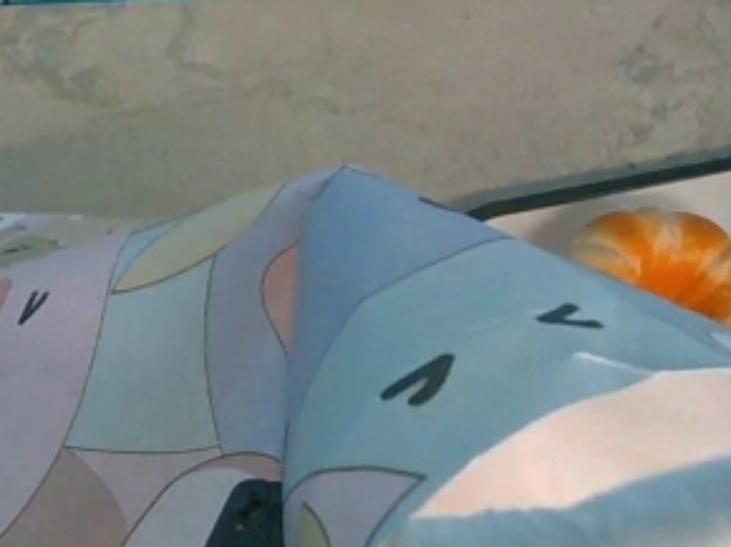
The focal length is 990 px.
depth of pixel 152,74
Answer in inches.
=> Around 17.2 in.
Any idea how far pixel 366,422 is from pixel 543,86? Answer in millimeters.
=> Around 400 mm.
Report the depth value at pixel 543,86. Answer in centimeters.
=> Around 47.1 cm.
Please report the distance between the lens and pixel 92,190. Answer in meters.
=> Around 0.399 m.
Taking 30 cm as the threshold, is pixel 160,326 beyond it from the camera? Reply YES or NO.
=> NO.
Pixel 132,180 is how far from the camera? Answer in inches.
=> Around 16.0 in.
